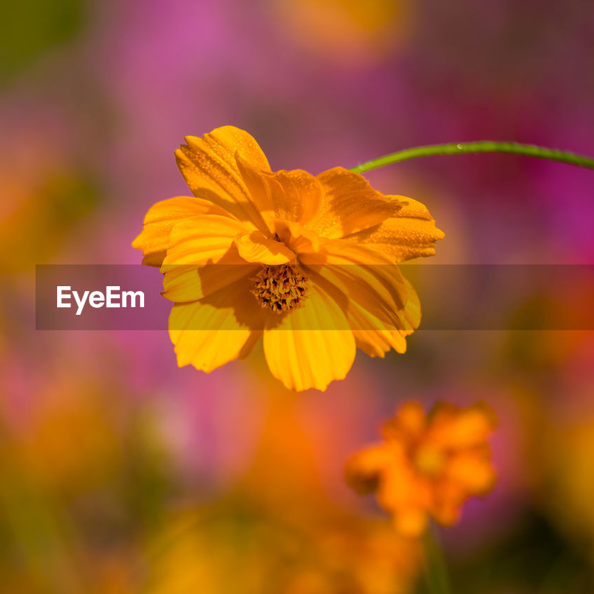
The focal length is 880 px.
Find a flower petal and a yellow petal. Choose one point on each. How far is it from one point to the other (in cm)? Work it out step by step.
Flower petal: pixel (311, 342), depth: about 16.4 cm
Yellow petal: pixel (369, 295), depth: about 16.2 cm
Difference in the image plane: about 1.4 cm
Depth difference = 16.4 - 16.2 = 0.2 cm
Straight-line distance = sqrt(difference in the image plane^2 + depth difference^2) = sqrt(1.4^2 + 0.2^2) = 1.4 cm
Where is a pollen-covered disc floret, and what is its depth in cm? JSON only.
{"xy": [280, 288], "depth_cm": 16.2}
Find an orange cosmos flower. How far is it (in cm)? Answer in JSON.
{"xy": [283, 262], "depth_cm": 15.2}
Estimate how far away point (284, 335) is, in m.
0.166
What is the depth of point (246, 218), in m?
0.165
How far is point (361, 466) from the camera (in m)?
0.179
